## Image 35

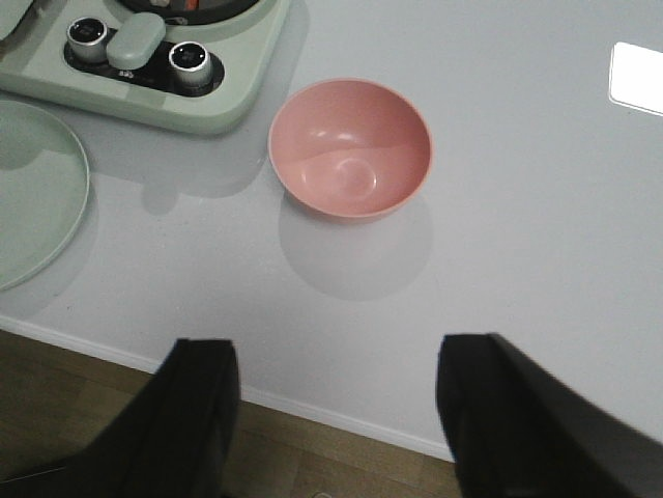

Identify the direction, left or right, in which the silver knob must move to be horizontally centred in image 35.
Right.
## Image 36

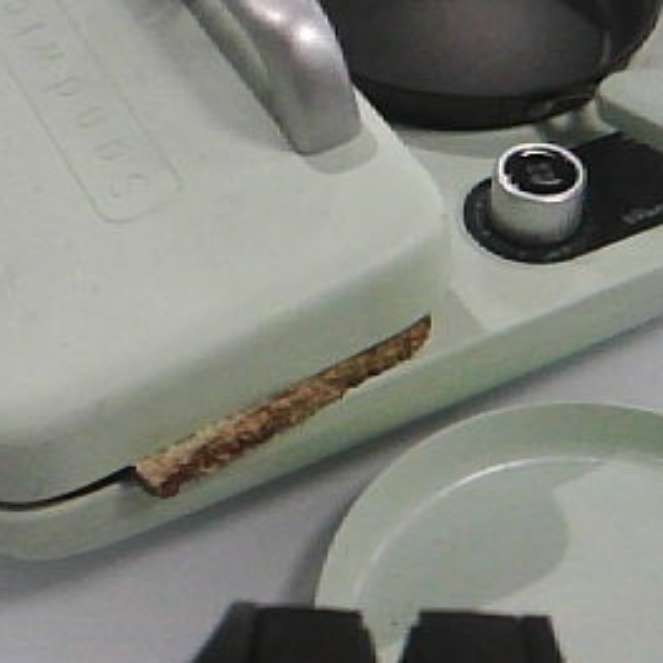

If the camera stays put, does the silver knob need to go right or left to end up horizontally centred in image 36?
Left.
